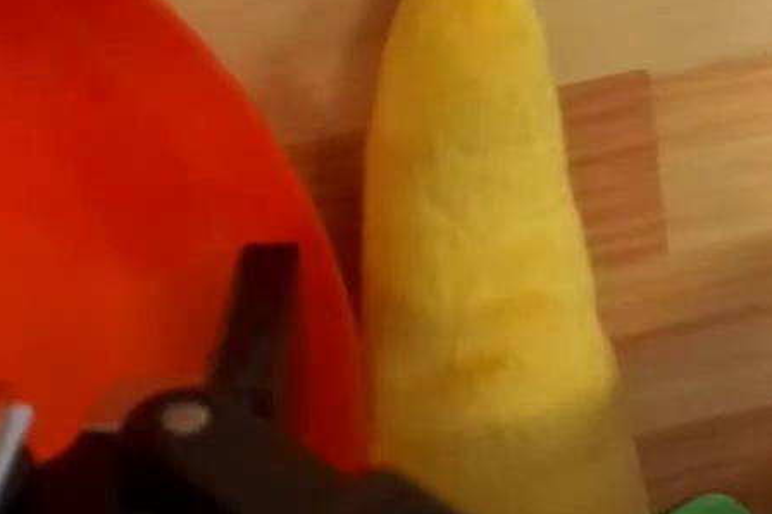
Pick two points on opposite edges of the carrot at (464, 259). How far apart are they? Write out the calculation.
Actual size ~ 3.3 cm
Endpoints: (361, 282), (585, 234)
Size in the image = sqrt((585 - 361)**2 + (282 - 234)**2) = 229 px
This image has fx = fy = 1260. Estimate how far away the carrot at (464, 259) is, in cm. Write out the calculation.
Depth = focal length * actual size / size in the image = 1260 * 3.3 / 229 = 18.2 cm
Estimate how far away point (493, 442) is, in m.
0.169
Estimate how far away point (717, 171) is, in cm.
20.1
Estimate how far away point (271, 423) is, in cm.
11.9
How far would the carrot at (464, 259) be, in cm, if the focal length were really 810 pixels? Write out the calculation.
Depth = focal length * actual size / size in the image = 810 * 3.3 / 229 = 11.7 cm
